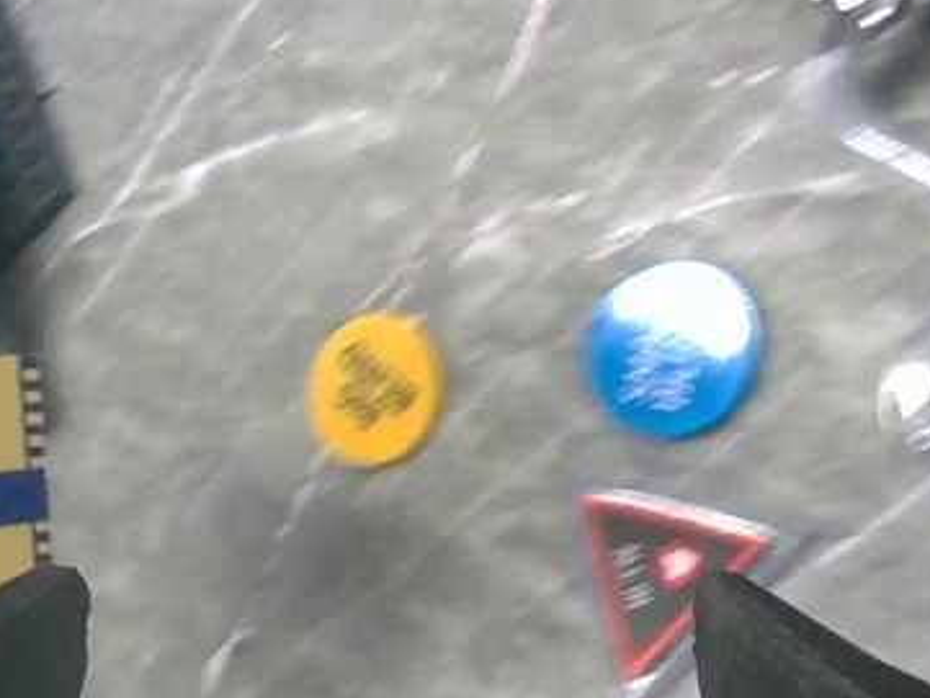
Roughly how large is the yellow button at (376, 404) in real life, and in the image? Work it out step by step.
Real span ≈ 5.1 cm
Edge pixels: (376, 312), (376, 467)
Span in the image = 467 - 312 = 155 px
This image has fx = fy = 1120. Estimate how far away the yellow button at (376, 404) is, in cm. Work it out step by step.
Distance = focal length · real span / span in the image = 1120 · 5.1 / 155 = 36.9 cm
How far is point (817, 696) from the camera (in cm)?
10.0
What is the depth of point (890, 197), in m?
0.293
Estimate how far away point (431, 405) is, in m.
0.357
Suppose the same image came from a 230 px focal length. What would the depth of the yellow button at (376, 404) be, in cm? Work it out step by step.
Distance = focal length · real span / span in the image = 230 · 5.1 / 155 = 7.6 cm
